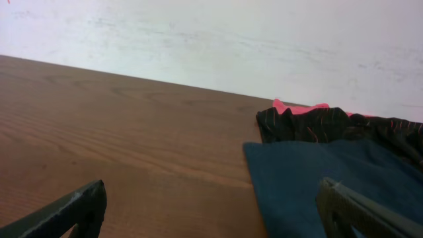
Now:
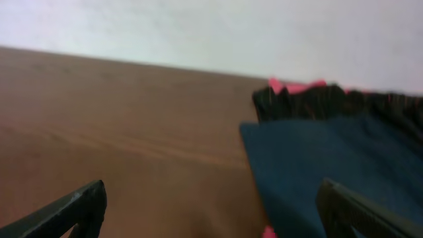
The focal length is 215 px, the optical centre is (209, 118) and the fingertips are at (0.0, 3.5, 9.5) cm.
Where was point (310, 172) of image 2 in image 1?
[313, 195]
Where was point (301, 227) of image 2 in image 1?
out of view
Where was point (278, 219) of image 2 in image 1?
out of view
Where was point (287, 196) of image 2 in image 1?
[290, 218]
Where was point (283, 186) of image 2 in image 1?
[285, 208]
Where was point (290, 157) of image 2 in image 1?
[293, 179]
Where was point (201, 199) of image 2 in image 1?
[203, 217]
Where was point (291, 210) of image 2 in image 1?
[294, 233]
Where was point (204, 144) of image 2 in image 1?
[208, 161]
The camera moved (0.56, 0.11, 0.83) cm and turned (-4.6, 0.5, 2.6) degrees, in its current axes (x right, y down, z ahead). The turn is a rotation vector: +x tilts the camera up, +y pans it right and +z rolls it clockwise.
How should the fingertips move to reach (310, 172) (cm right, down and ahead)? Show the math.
Same point in image 1: (313, 195)
Lens distortion: small
Corrected for the turn = (313, 195) rotated by (4.6, -0.5, -2.6) degrees = (311, 171)
Disparity in x = 311 - 310 = 1 px, too small to triangulate
Estimated depth ≈ 30.6 cm
Right of the camera = (x - centre x) · depth / focal length = (310 - 209) · 30.6 / 215 = 14.4 cm
Down from the camera = (y - centre y) · depth / focal length = (172 - 118) · 30.6 / 215 = 7.7 cm
Offset = (right, down, depth) - fingertips = (14.4, 7.7, 30.6) - (0.0, 3.5, 9.5) = (14.4, 4.2, 21.1) cm
Between the fingers? no
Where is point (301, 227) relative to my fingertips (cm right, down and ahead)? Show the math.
Same point in image 1: out of view, so can't triangulate
Estimated depth ≈ 23.4 cm
Right of the camera ≈ 10.1 cm
Down from the camera ≈ 12.0 cm
Offset = (right, down, depth) - fingertips = (10.1, 12.0, 23.4) - (0.0, 3.5, 9.5) = (10.1, 8.5, 13.9) cm
Between the fingers? no
